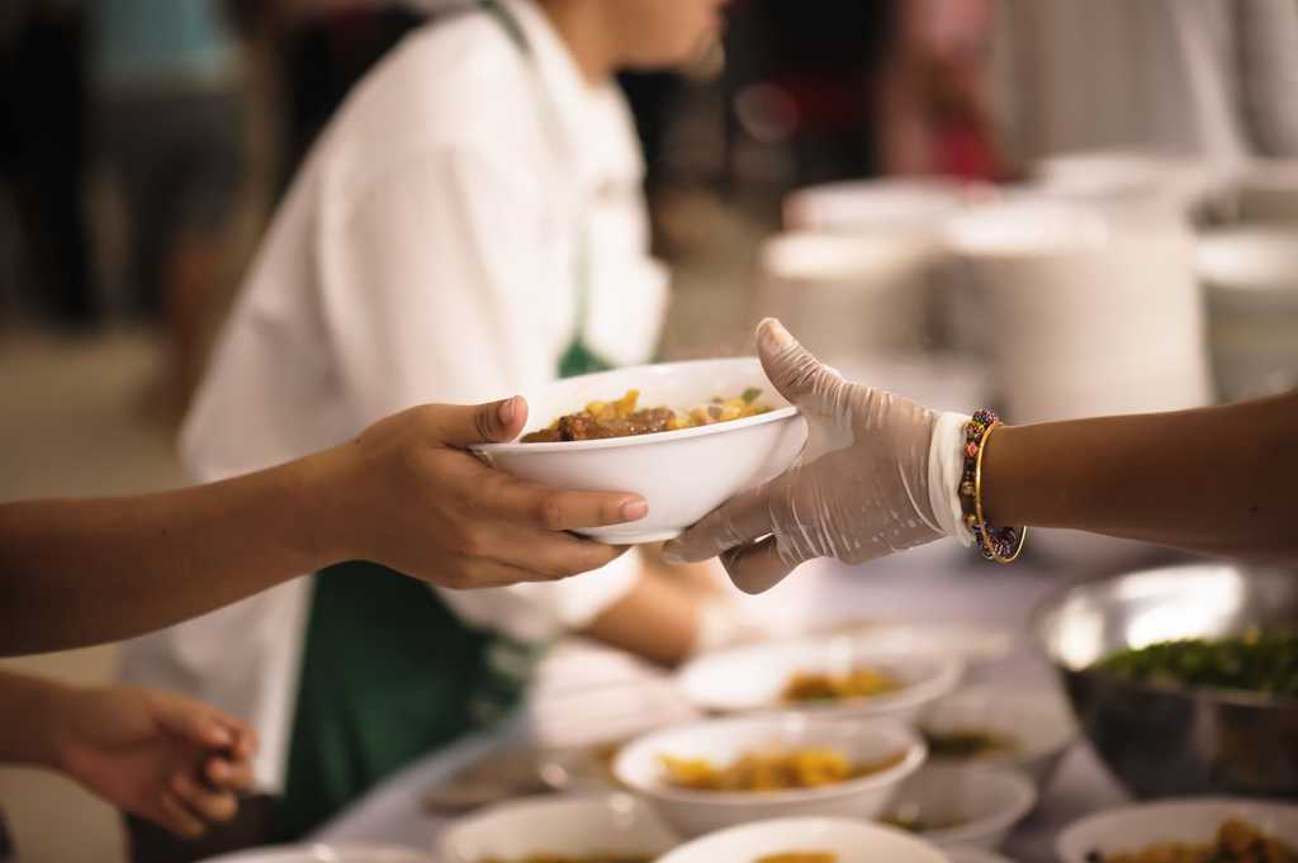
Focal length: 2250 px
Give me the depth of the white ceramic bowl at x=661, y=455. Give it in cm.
107.2 centimetres
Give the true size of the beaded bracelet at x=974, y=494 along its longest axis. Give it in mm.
73 millimetres
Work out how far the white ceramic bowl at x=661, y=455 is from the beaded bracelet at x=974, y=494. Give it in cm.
15.5 centimetres
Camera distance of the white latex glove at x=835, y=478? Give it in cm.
111.8 centimetres
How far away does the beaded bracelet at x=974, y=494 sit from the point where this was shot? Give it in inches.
43.0 inches
